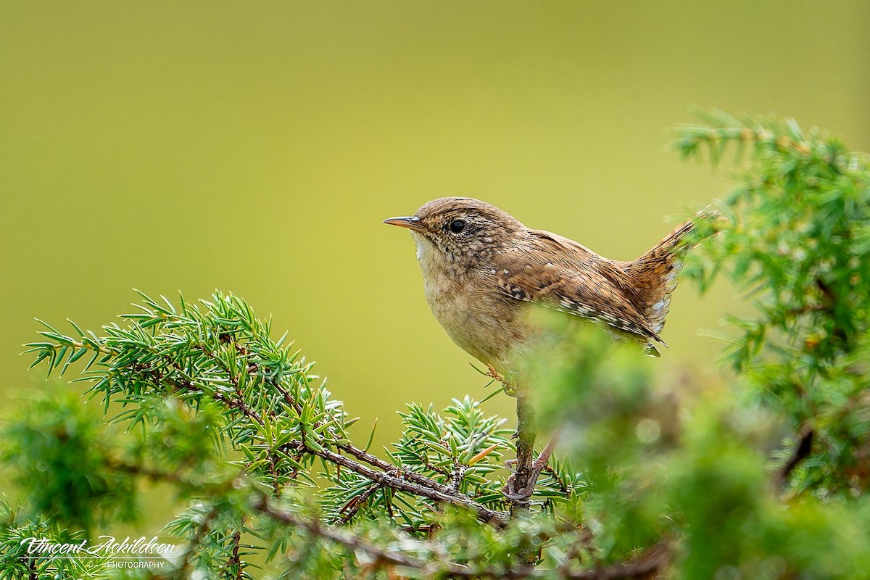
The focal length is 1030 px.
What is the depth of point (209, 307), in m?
0.20
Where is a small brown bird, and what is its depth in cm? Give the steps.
Location: (532, 273)
Opposite edges: (383, 221), (668, 299)
Apparent size = sqrt((668 - 383)**2 + (299 - 221)**2) = 295 px
Actual size ~ 7.8 cm
Depth = focal length * actual size / apparent size = 1030 * 7.8 / 295 = 27.2 cm
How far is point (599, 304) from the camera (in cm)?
26.4
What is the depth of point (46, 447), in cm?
14.2
